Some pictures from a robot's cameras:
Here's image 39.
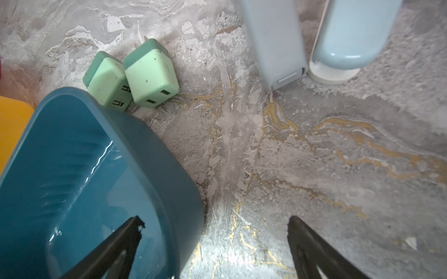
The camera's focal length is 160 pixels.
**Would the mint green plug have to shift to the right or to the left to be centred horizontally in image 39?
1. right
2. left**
1

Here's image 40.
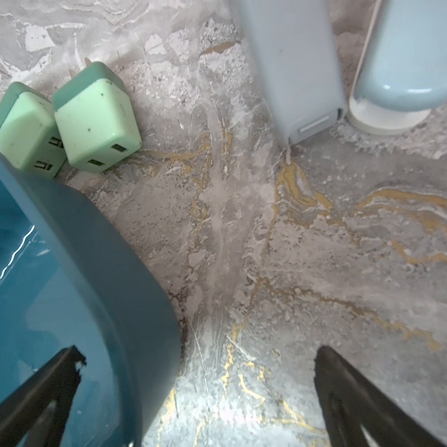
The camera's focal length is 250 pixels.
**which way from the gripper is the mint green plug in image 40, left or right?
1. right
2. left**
2

